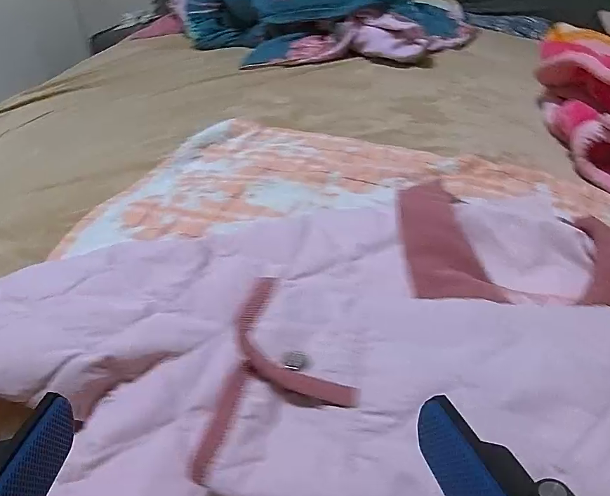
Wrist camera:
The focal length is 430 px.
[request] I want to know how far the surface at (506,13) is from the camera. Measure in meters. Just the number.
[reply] 1.448
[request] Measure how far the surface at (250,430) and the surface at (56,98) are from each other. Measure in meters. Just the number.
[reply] 1.133
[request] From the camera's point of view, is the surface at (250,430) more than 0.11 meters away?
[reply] Yep
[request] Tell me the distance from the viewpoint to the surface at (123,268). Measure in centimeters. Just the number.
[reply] 33.3
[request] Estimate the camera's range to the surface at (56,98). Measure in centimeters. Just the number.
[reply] 98.7
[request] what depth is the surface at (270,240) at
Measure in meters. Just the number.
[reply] 0.362
